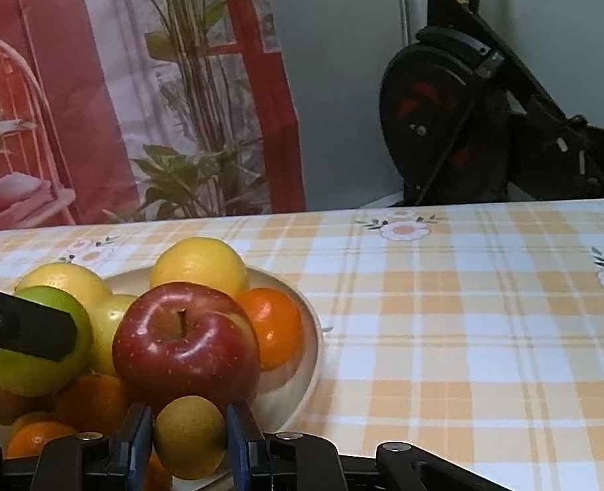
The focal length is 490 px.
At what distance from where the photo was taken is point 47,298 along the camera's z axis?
175 mm

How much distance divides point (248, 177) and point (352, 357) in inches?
30.18

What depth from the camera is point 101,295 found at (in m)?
0.258

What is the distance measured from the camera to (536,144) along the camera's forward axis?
1.026 meters

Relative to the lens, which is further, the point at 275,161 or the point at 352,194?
the point at 352,194

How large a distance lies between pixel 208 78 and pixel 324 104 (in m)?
0.594

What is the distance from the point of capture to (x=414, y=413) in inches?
8.23

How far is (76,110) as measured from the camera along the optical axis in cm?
71.4

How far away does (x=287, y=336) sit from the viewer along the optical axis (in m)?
0.229

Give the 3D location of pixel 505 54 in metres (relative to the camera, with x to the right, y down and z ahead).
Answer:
(0.485, -0.438, 1.010)

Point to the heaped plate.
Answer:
(302, 373)

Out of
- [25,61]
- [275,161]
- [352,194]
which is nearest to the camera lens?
[25,61]

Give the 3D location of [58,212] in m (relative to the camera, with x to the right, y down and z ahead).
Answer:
(-0.392, -0.061, 0.735)

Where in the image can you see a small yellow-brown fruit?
(189, 445)

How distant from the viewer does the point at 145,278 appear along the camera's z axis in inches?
11.97

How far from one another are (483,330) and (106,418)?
0.638ft

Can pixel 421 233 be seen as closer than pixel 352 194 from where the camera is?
Yes

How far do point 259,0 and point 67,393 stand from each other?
0.905 m

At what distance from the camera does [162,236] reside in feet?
1.399
